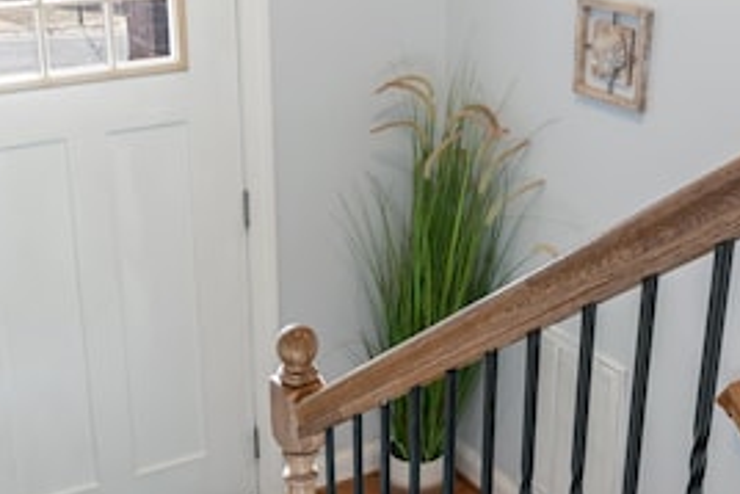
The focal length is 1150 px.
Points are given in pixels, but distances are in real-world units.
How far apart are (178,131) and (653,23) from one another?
1.33 metres

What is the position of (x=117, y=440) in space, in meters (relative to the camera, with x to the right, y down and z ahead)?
(-0.76, 0.58, 3.43)

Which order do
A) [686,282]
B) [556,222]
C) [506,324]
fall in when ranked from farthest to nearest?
[556,222] > [686,282] > [506,324]

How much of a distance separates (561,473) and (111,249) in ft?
4.80

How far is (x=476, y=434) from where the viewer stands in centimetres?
388

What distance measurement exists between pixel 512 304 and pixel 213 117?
2144mm

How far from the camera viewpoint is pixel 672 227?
101cm

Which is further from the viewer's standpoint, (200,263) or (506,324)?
(200,263)

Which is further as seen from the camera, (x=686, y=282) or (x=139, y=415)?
(x=139, y=415)

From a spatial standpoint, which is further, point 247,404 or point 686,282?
point 247,404

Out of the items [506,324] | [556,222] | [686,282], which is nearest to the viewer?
[506,324]

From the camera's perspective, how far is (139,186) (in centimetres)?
322

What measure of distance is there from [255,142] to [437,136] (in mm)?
590

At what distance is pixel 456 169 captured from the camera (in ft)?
11.1

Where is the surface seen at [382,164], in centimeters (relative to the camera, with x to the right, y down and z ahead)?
(4, -26, 358)

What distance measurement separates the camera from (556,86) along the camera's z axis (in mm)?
3134

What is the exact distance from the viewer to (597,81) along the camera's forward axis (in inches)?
117

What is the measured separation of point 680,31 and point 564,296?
5.55 ft

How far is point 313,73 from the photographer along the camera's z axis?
337 cm

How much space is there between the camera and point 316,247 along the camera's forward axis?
11.7 feet

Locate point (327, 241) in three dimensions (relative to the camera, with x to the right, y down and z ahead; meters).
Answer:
(-0.13, -0.02, 3.57)

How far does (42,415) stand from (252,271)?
738 mm

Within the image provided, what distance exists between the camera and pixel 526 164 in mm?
3311
